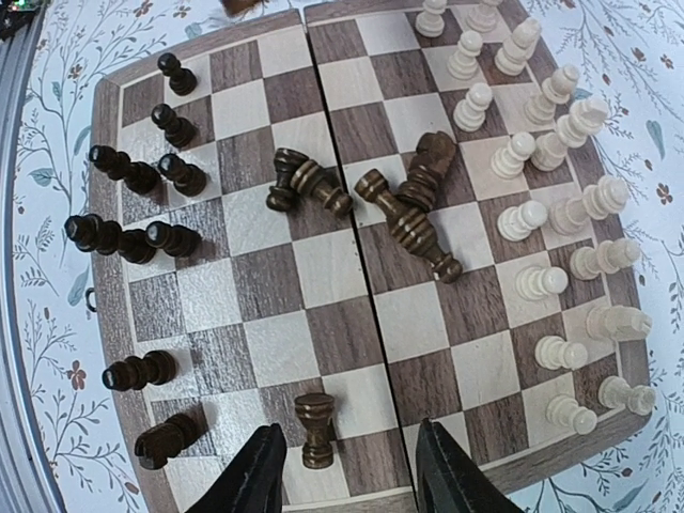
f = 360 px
Need depth of the spot at pixel [602, 152] from the camera. 0.190 m
Need depth of the spot at pixel [585, 51] from the camera. 0.202 m
Need depth of the spot at pixel [633, 289] from the camera. 0.152 m
Need depth of the spot at pixel [532, 97] from the camera. 0.161 m
Need depth of the spot at pixel [477, 216] from the camera. 0.161 m
Need depth of the spot at pixel [154, 71] from the camera. 0.183 m
Tell me the distance from the viewpoint to the spot at pixel [604, 35]. 0.204 m
In three-dimensional space, how far apart are the spot at pixel [585, 51] and the spot at pixel [602, 152]? 0.087 m
